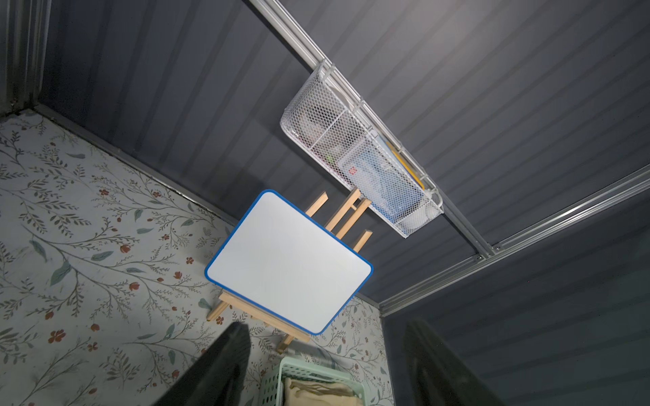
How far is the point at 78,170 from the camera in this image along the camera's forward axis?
1.532 feet

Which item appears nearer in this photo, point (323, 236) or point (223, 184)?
point (323, 236)

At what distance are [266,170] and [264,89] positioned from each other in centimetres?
18.4

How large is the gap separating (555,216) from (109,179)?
3.812 ft

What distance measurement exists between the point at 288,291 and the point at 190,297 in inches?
8.14

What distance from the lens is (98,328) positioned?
36.3 cm

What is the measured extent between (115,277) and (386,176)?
1.791 feet

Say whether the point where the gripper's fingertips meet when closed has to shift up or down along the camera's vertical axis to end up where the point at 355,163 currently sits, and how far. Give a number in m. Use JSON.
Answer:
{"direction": "up", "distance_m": 0.126}

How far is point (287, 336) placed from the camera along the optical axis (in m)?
0.532

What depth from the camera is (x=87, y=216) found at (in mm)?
435

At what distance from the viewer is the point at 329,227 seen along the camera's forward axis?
47.0 cm

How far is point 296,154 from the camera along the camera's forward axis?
56.3 centimetres

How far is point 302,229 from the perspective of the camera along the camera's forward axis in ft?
1.485

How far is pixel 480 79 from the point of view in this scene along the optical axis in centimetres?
47.0

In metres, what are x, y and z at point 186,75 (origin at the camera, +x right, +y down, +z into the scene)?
(-0.276, -0.239, 0.454)

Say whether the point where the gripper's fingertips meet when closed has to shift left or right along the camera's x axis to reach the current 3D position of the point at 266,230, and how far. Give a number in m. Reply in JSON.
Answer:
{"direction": "left", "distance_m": 0.112}

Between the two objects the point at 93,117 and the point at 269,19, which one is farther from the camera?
the point at 93,117

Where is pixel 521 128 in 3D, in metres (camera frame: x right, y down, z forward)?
(0.458, -0.161, 0.528)

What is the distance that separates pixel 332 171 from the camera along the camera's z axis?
471 mm

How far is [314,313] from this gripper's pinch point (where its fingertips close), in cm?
46.4

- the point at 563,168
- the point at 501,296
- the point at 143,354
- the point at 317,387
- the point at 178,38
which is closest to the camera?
the point at 143,354

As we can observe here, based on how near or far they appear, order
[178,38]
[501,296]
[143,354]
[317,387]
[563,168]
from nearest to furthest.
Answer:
[143,354]
[178,38]
[317,387]
[563,168]
[501,296]

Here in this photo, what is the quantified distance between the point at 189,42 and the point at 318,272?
19.17 inches

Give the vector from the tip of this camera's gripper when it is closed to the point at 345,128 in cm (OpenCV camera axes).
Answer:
(3.8, -17.9, 32.6)

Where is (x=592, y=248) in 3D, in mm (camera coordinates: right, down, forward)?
(704, 114, 596)

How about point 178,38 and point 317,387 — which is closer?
point 178,38

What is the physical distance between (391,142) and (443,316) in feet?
2.033
